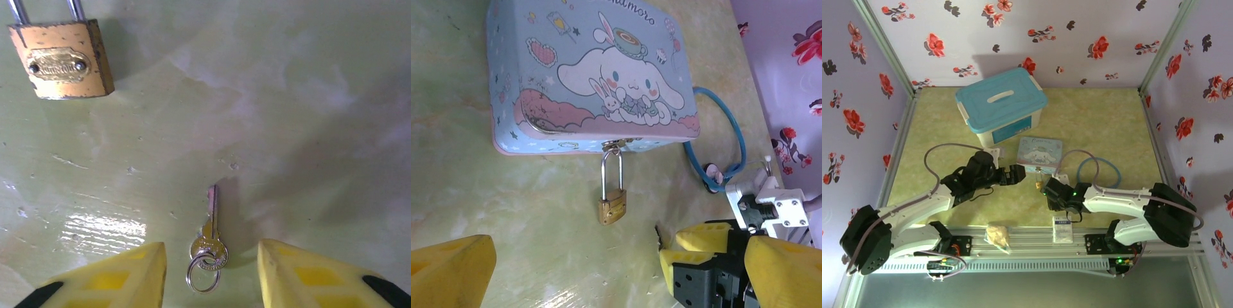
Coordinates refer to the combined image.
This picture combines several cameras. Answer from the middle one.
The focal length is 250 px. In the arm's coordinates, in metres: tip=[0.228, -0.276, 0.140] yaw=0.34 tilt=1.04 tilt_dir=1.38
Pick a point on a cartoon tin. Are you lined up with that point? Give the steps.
Cartoon tin: at (590, 70)
Going straight down, the gripper lands at: (510, 234)
Offset right in the picture ≈ 0.013 m
Offset up in the picture ≈ 0.107 m
Picture right, in the arm's axes = (cos(yaw), sin(yaw)) = (cos(0.34), sin(0.34)) = (0.943, 0.333)
Picture up, in the arm's axes = (-sin(yaw), cos(yaw)) = (-0.333, 0.943)
Move = offset right × picture right + offset up × picture up = 0.013 × (0.943, 0.333) + 0.107 × (-0.333, 0.943) = (-0.023, 0.105) m
Goal = tip + move = (0.228, -0.276) + (-0.023, 0.105) = (0.205, -0.171) m
Distance to move = √((-0.023)² + 0.105²) = 0.107 m
Lined up (within 0.02 m)? 0.107 ≥ 0.02, so no
